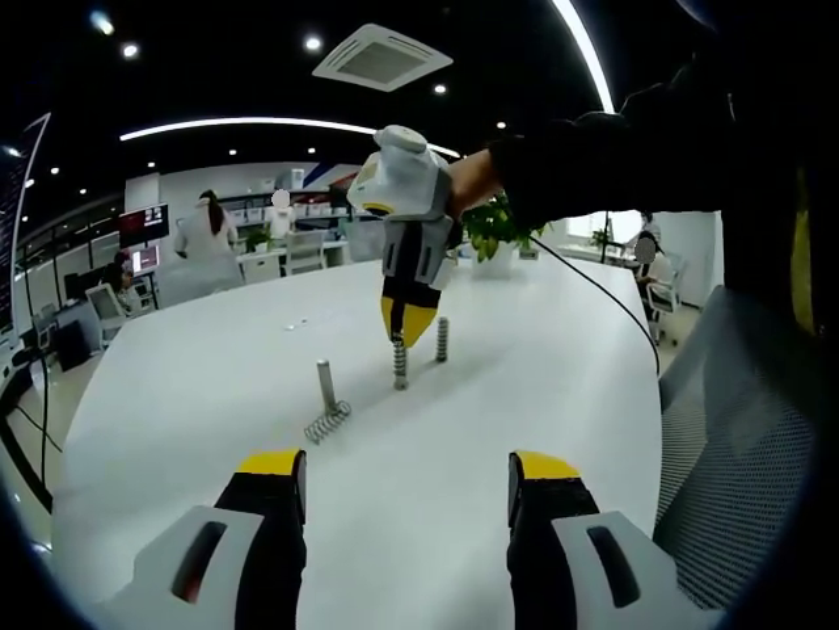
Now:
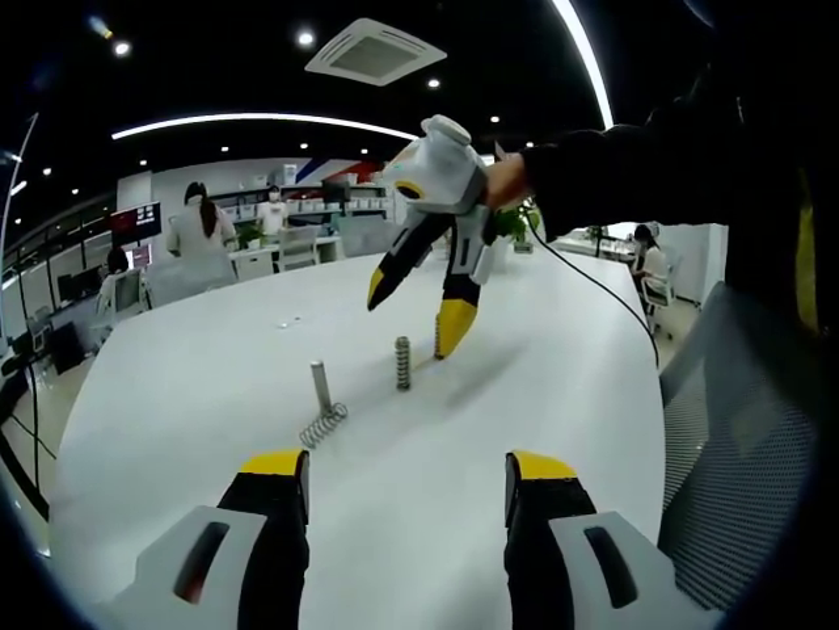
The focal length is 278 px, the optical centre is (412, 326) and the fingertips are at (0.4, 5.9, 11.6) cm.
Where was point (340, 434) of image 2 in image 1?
[344, 431]
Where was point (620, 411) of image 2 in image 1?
[620, 413]
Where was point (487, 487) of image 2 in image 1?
[488, 484]
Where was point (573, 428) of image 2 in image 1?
[575, 428]
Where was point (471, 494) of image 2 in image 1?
[472, 490]
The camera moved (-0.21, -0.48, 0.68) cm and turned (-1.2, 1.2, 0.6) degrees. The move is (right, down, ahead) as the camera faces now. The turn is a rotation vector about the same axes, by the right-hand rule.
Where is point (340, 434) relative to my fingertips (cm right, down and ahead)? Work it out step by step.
In image 1: (344, 431)
Lens distortion: small
Without the rotation = (344, 431) rotated by (1.2, -1.2, -0.6) degrees = (339, 426)
Parallax in y = 426 - 434 = -8 px, too small to triangulate
Depth by eye ≈ 22.5 cm
Right of the camera ≈ -6.3 cm
Down from the camera ≈ 9.4 cm
From the fingertips = (right, down, depth) - fingertips = (-6.3, 9.4, 22.5) - (0.4, 5.9, 11.6) = (-6.7, 3.5, 10.9) cm
Would closing now pinch that exact spot? no
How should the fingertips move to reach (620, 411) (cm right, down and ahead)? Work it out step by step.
In image 1: (620, 413)
Lens distortion: too large to triangulate
Depth by eye ≈ 22.3 cm
Right of the camera ≈ 22.1 cm
Down from the camera ≈ 9.0 cm
From the fingertips = (right, down, depth) - fingertips = (22.1, 9.0, 22.3) - (0.4, 5.9, 11.6) = (21.7, 3.1, 10.7) cm
Would closing now pinch that exact spot? no
